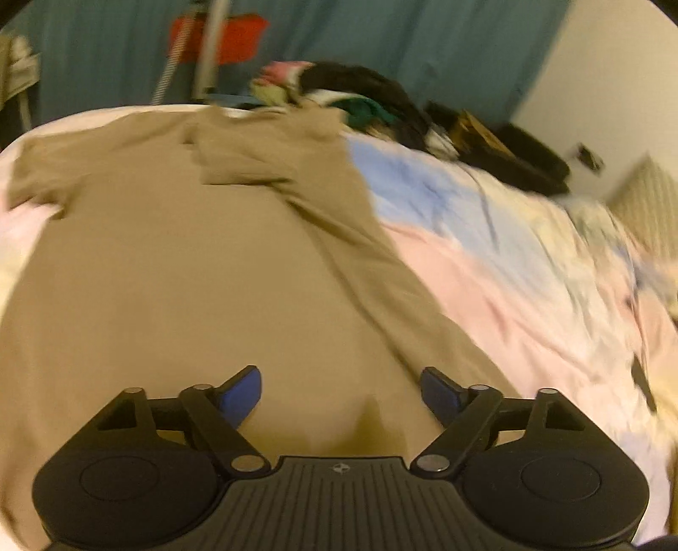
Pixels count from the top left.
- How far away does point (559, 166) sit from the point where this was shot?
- 122.9 centimetres
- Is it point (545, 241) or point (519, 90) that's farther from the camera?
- point (519, 90)
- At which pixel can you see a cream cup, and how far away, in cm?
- can't see any cream cup
